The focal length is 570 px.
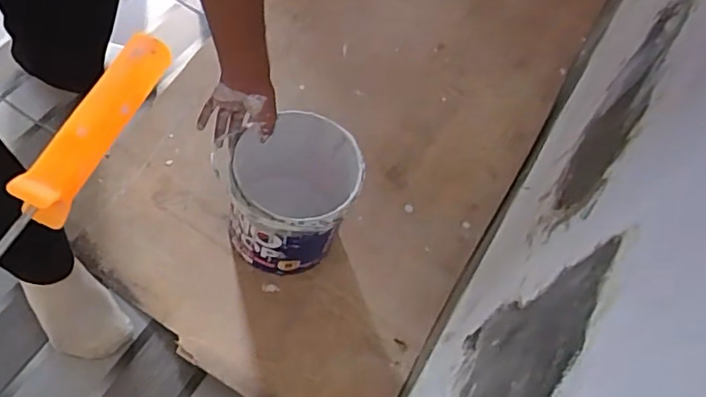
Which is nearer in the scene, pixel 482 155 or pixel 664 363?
pixel 664 363

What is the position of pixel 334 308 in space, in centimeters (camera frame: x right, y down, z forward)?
(-3.4, 17.5, 91.7)

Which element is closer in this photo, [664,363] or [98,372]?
[664,363]

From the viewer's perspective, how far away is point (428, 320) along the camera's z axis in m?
0.936

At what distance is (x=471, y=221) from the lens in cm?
104.5

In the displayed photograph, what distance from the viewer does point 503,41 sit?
4.400 ft

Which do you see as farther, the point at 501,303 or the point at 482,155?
the point at 482,155

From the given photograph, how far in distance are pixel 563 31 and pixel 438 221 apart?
0.673m

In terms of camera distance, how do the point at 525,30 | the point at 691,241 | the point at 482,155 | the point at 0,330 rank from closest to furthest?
the point at 691,241 < the point at 0,330 < the point at 482,155 < the point at 525,30

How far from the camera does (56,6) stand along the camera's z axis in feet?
2.525

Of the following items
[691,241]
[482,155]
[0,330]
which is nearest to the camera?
[691,241]

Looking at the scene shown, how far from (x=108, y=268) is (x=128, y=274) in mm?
35

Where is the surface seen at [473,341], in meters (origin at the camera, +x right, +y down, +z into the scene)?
(0.128, 0.158, 0.667)

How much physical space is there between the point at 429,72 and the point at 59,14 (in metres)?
0.711

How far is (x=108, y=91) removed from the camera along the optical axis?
0.324 m

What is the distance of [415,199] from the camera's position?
103.9cm

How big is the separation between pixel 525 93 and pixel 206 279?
29.81 inches

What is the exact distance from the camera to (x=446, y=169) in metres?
1.086

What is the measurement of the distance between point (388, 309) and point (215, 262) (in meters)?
0.287

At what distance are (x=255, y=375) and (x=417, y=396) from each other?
22.5cm

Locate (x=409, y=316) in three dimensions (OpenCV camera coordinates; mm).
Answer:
(83, 187, 931)

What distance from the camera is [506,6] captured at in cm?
143.3

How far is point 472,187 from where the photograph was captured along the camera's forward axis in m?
1.086
